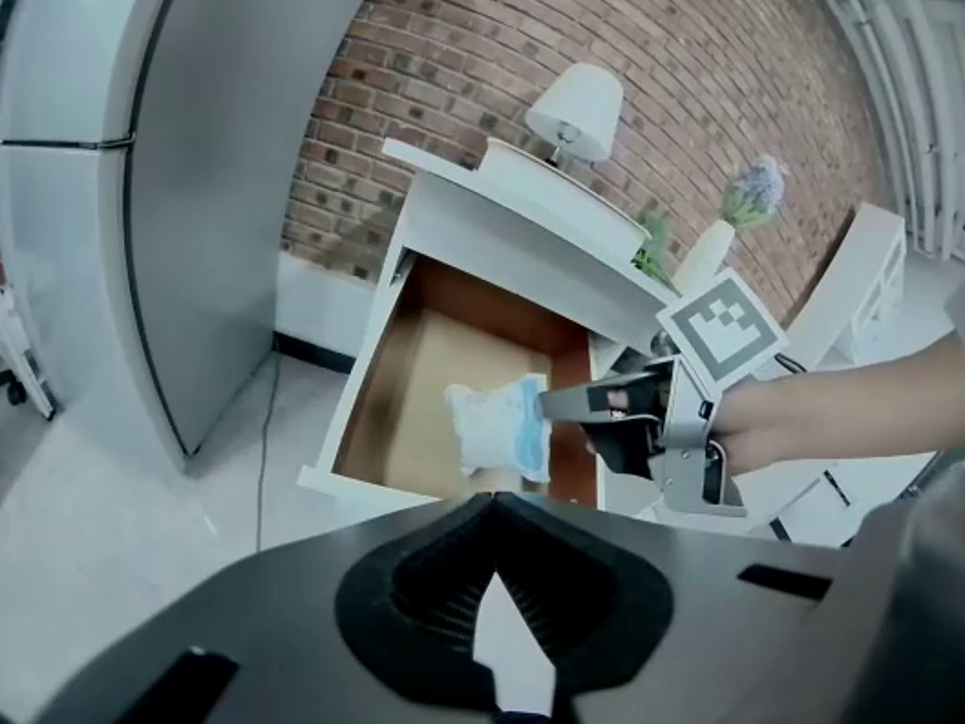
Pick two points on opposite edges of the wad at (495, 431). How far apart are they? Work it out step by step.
Physical span ≈ 9.3 cm
Edge pixels: (456, 435), (551, 427)
Span in the image = √((551 − 456)² + (435 − 427)²) = 95 px
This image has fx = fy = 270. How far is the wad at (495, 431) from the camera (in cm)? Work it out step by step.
Distance from the camera = focal length × physical span / span in the image = 270 × 9.3 / 95 = 26.4 cm
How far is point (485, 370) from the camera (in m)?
0.42
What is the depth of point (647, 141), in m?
0.62
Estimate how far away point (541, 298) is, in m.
0.32
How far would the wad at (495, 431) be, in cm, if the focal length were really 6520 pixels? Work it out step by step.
Distance from the camera = focal length × physical span / span in the image = 6520 × 9.3 / 95 = 638.3 cm
